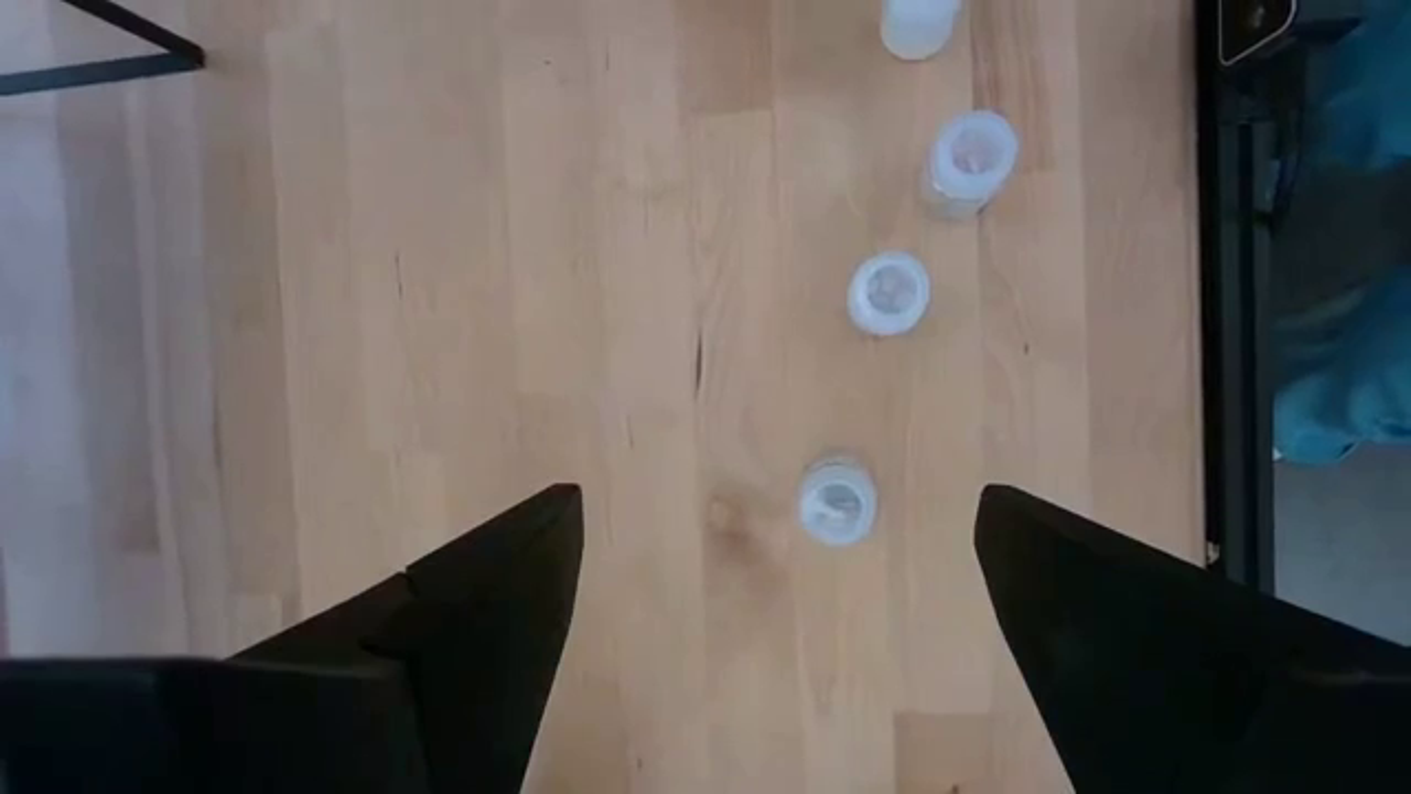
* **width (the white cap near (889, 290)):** 3cm
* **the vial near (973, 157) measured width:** 3cm
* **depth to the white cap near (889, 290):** 29cm
